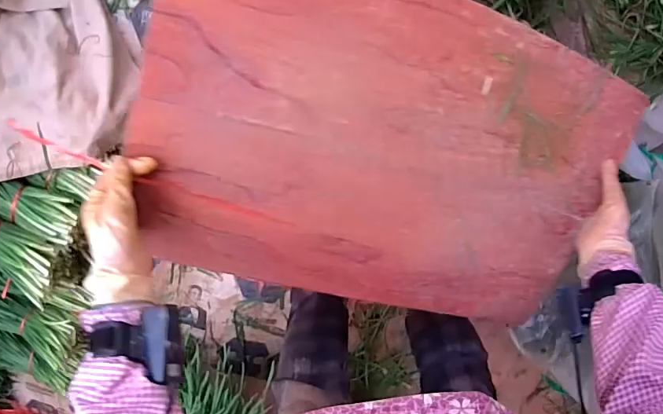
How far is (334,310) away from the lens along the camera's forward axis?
2.553ft

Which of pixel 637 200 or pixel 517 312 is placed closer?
pixel 517 312

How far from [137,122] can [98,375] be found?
0.824 ft

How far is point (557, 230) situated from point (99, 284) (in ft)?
1.865

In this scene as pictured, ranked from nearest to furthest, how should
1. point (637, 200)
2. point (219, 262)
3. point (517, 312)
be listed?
point (219, 262) → point (517, 312) → point (637, 200)

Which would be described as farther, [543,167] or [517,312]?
[517,312]

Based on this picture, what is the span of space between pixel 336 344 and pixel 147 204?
351mm

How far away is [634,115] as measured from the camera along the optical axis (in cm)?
54.3

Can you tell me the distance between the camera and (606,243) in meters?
0.508

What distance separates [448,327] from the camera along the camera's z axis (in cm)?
74.5

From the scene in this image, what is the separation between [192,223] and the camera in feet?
1.719

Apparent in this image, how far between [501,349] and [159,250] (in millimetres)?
1039

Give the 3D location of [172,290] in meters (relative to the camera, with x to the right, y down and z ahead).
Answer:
(-0.354, 0.189, 1.034)

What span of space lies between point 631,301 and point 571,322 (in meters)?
0.095

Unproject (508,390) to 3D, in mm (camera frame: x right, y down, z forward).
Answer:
(536, 538, 1298)

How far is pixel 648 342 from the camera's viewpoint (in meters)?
0.366

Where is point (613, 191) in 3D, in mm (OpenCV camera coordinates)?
(364, -20, 547)

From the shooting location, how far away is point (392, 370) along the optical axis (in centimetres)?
124.1

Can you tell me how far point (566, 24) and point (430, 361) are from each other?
0.730 metres

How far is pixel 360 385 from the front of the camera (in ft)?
4.018

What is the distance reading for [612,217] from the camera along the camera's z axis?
1.756 feet

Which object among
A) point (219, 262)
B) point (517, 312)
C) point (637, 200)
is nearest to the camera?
point (219, 262)
